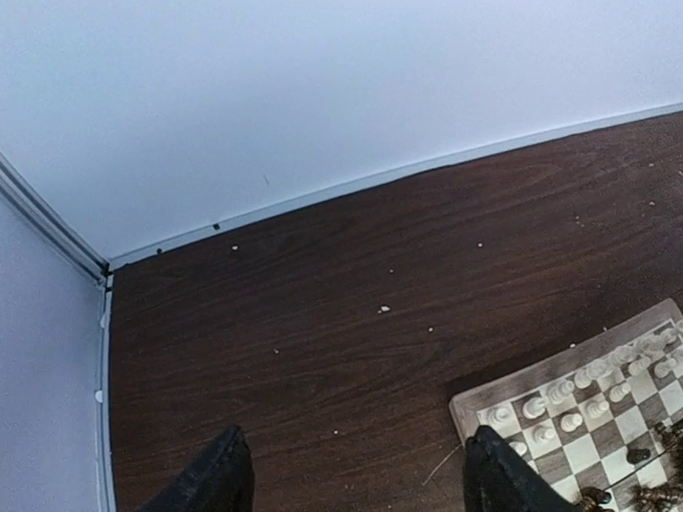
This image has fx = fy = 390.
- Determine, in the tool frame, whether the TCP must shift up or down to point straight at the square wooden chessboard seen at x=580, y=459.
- Go down.
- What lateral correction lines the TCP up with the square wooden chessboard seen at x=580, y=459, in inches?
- Around 8.0 inches right.
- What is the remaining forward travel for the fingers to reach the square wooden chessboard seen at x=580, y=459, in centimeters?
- Around 11.3 centimeters forward.
